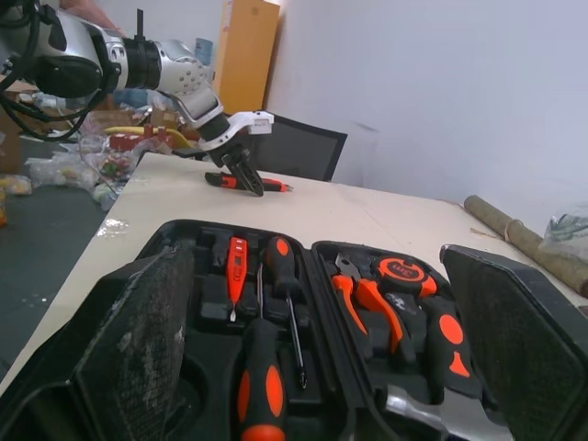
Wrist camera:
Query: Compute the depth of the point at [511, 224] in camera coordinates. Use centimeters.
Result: about 69.1 cm
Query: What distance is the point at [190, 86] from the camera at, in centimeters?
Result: about 47.1 cm
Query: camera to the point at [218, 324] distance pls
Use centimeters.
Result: about 25.4 cm
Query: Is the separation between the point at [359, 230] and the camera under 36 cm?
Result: nope
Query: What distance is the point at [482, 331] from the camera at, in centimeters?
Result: about 7.9 cm
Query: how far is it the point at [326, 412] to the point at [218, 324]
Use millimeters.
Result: about 93 mm
